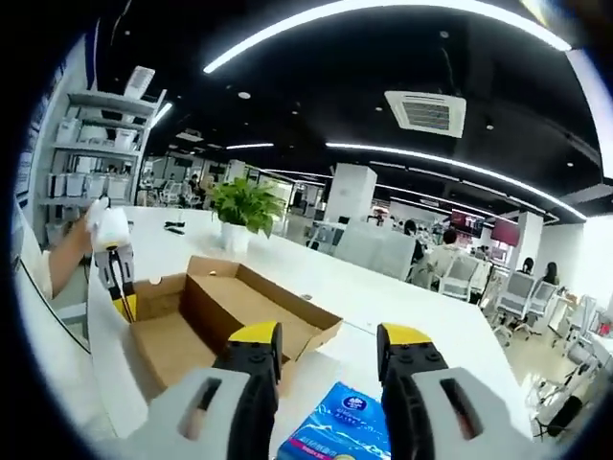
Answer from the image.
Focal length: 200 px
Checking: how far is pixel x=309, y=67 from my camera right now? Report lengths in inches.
74.8
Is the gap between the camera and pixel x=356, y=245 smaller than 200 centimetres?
Yep
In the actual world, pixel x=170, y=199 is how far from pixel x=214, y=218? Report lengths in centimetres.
415.3
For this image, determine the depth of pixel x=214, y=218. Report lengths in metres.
1.526
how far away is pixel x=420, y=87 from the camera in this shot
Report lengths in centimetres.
173.1
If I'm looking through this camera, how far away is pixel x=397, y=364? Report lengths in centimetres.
6.6
